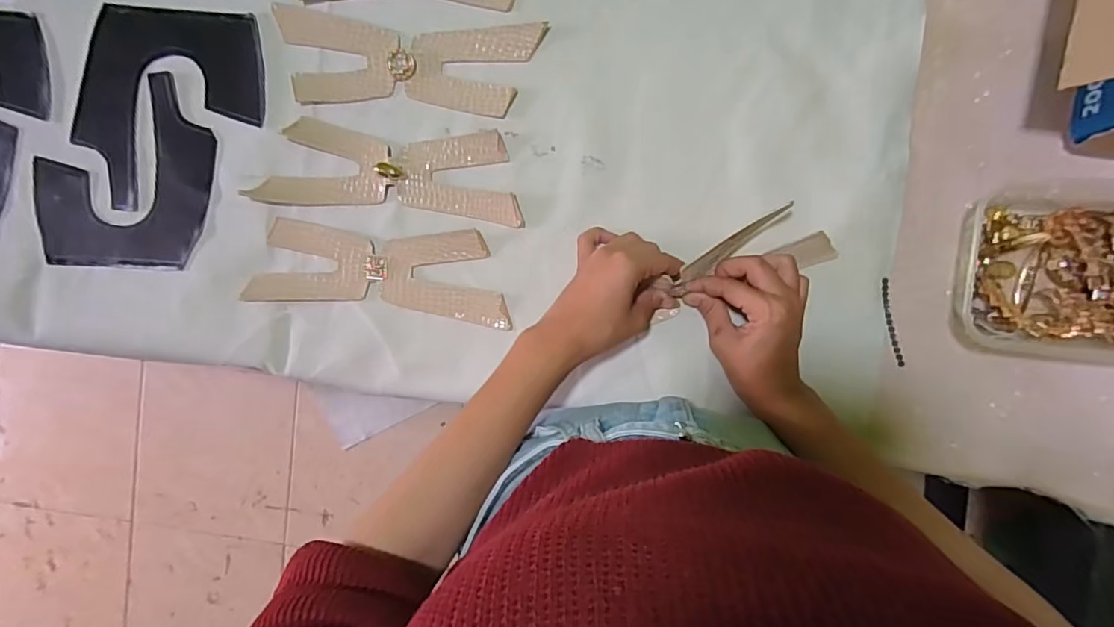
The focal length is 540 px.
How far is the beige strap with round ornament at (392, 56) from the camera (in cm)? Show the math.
Edge pixels: (272, 12), (548, 30)
Physical size: about 23.8 cm
Size in pixels = sqrt((548 - 272)^2 + (30 - 12)^2) = 277 px
Distance = focal length * physical size / size in pixels = 540 * 23.8 / 277 = 46.4 cm
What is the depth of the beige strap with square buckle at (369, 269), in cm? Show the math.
Edge pixels: (241, 290), (511, 320)
Physical size: about 23.7 cm
Size in pixels = sqrt((511 - 241)^2 + (320 - 290)^2) = 272 px
Distance = focal length * physical size / size in pixels = 540 * 23.7 / 272 = 47.1 cm
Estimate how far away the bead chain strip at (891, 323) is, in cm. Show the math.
Edge pixels: (882, 277), (900, 367)
Physical size: about 7.3 cm
Size in pixels = sqrt((900 - 882)^2 + (367 - 277)^2) = 92 px
Distance = focal length * physical size / size in pixels = 540 * 7.3 / 92 = 42.8 cm
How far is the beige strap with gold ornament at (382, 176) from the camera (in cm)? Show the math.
Edge pixels: (239, 192), (523, 219)
Physical size: about 24.8 cm
Size in pixels = sqrt((523 - 239)^2 + (219 - 192)^2) = 285 px
Distance = focal length * physical size / size in pixels = 540 * 24.8 / 285 = 47.0 cm
